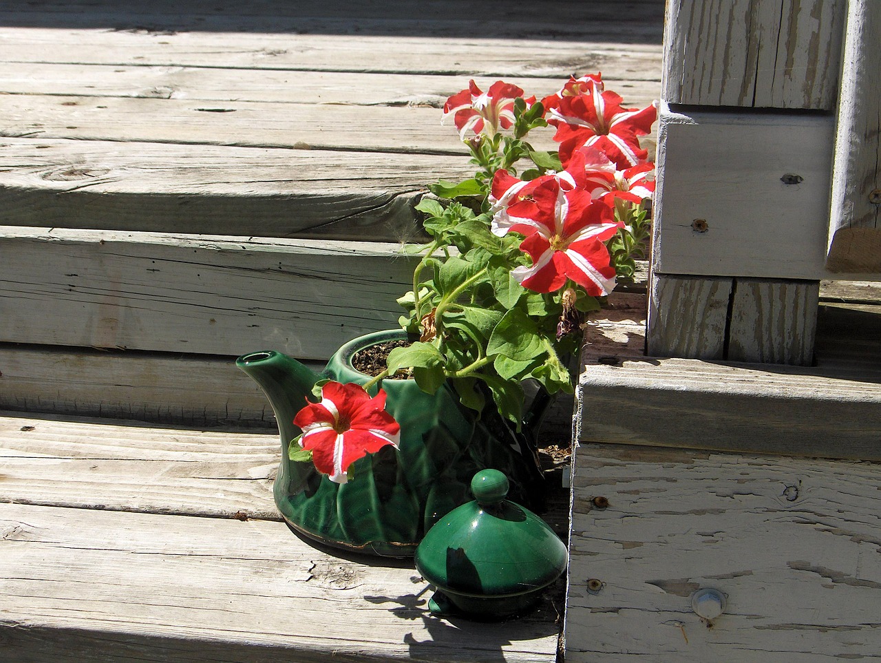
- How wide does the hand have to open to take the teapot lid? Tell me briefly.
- 3.4 inches
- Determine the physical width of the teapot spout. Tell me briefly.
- Just about 1.3 inches.
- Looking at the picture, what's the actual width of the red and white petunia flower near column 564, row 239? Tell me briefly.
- I'd say 2.8 inches.
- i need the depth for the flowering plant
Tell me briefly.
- Its depth is about 30.5 inches.
